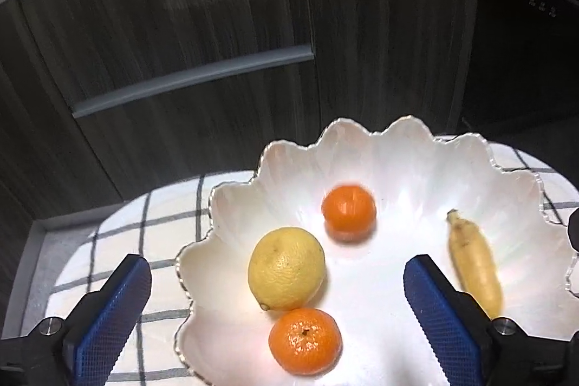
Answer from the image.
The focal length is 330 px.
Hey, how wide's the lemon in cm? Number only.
5.3
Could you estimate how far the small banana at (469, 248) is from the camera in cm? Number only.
22.1
